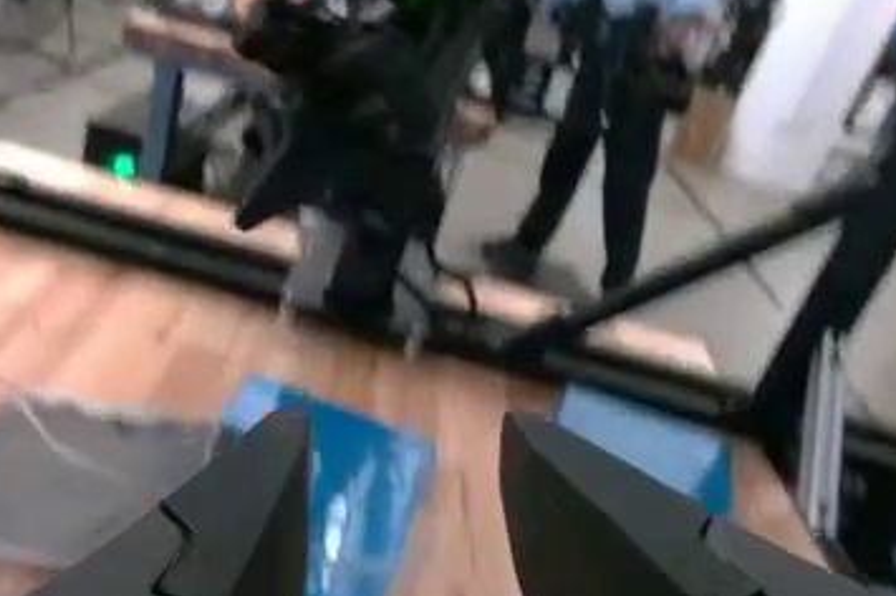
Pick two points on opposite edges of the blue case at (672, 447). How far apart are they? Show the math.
Real size ~ 14.3 cm
Edges: (567, 387), (731, 482)
Apparent size = sqrt((731 - 567)**2 + (482 - 387)**2) = 190 px
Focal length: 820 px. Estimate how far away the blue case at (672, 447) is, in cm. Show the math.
Depth = focal length * real size / apparent size = 820 * 14.3 / 190 = 61.7 cm
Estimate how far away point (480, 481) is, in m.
0.556
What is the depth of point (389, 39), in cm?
47.4
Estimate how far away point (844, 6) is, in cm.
412.9
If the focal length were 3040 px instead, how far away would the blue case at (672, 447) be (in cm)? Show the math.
Depth = focal length * real size / apparent size = 3040 * 14.3 / 190 = 228.8 cm
